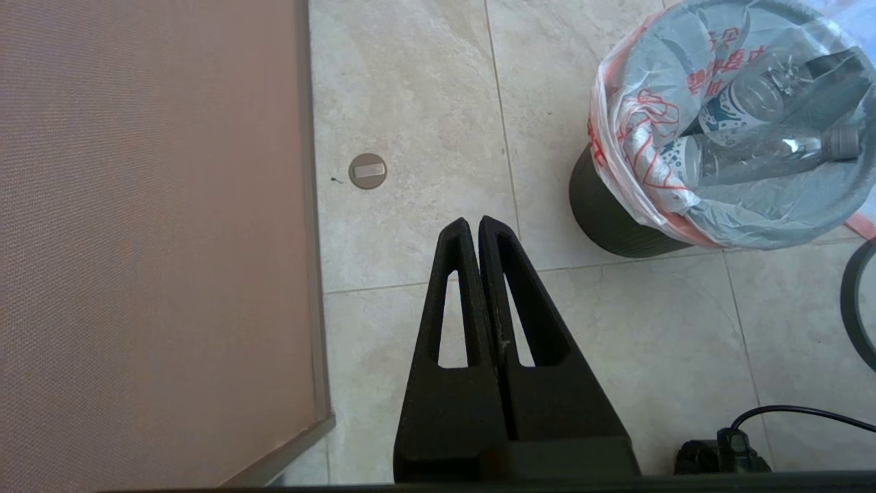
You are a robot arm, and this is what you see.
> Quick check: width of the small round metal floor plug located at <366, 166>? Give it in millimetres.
It's about 58 millimetres across.
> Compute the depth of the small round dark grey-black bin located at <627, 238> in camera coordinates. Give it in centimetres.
Estimated at 57.8 centimetres.
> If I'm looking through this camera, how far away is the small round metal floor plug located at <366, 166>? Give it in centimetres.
Its depth is about 70.4 centimetres.
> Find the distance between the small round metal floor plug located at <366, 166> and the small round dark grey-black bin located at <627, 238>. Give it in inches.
Around 15.7 inches.
